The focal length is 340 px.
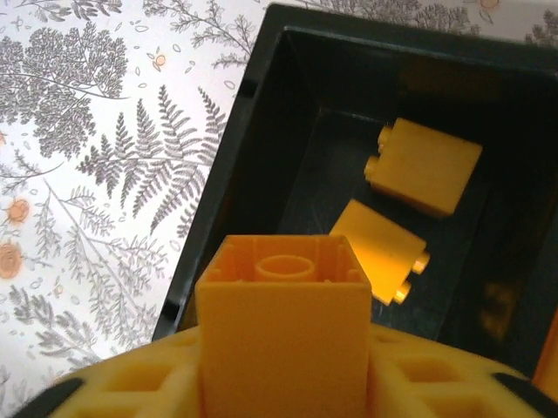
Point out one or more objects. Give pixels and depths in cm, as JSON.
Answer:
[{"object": "yellow brick", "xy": [283, 326], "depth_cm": 6.2}]

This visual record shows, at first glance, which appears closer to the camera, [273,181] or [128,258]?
[273,181]

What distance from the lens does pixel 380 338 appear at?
0.080 meters

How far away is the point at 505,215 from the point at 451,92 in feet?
0.178

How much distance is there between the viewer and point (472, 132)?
0.156m

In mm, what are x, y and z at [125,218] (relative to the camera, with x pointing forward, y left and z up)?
(234, 108, -6)

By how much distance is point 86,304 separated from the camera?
0.237m

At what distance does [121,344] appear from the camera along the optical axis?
22.6cm

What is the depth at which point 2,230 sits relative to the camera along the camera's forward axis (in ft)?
0.873

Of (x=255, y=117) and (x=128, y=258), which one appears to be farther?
(x=128, y=258)

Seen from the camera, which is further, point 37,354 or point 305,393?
point 37,354

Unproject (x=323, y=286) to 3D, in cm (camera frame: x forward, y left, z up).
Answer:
(6.1, -0.7, -1.4)

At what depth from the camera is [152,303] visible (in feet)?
0.727

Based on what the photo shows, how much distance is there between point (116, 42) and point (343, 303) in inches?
10.64

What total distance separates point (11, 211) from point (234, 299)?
11.36 inches

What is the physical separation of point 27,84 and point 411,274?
31.9 centimetres

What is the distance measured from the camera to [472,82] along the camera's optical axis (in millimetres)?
118

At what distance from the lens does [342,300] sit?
0.062 m
